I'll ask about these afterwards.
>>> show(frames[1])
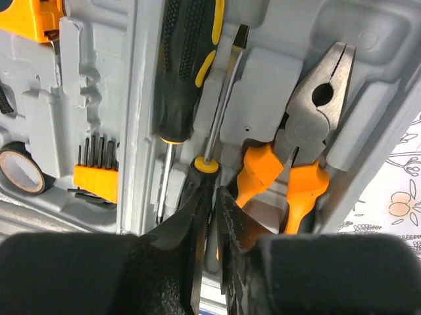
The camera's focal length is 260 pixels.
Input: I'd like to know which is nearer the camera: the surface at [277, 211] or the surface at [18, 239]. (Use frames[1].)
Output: surface at [18, 239]
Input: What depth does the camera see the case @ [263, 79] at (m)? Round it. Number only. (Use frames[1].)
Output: 0.12
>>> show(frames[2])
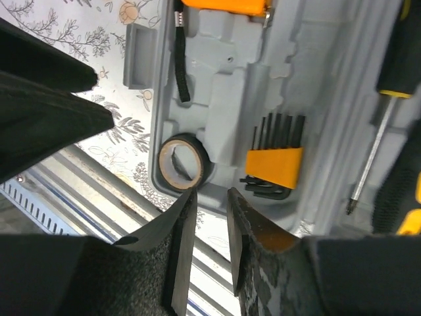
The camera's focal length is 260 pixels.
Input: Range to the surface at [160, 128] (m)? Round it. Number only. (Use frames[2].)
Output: 0.20
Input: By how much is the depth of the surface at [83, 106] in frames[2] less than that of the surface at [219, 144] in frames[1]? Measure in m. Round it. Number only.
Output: 0.02
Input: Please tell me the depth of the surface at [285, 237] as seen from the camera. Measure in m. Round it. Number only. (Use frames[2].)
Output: 0.08
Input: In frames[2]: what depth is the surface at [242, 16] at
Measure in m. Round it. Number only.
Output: 0.16
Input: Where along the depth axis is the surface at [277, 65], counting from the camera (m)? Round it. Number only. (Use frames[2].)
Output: 0.15
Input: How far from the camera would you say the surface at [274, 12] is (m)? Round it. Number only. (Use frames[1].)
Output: 0.12
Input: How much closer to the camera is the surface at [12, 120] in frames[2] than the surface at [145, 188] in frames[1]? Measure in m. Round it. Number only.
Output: 0.06
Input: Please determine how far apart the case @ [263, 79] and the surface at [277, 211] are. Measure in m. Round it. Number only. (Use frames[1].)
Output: 0.08
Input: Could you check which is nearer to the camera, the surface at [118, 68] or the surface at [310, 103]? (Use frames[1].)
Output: surface at [310, 103]
